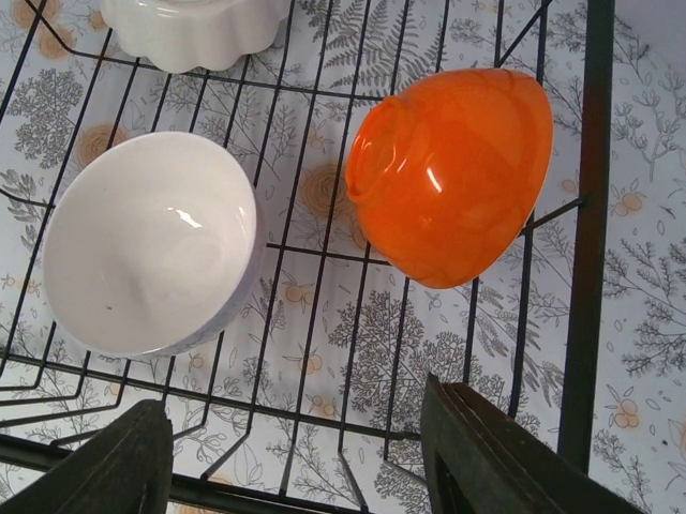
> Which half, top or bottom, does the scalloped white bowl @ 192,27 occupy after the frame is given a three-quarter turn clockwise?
Bottom.
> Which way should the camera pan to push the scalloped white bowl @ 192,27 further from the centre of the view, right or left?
Right.
